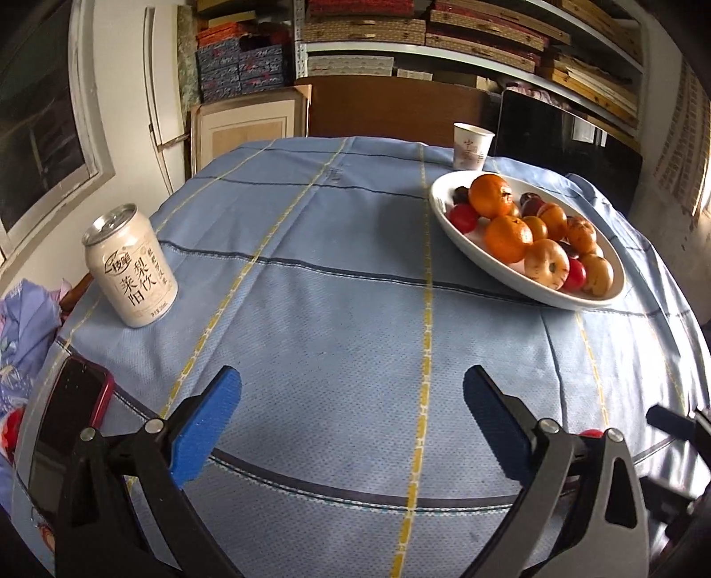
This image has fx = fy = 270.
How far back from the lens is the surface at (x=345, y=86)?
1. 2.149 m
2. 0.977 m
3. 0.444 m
2.
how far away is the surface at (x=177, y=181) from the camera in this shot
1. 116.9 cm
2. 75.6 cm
1.
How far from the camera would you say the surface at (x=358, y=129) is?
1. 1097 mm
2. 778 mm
1.
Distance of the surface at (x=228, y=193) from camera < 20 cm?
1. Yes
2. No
2.
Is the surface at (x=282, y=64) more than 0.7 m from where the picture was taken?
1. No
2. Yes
2.
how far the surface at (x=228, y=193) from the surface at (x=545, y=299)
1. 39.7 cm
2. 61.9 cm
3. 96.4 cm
1.
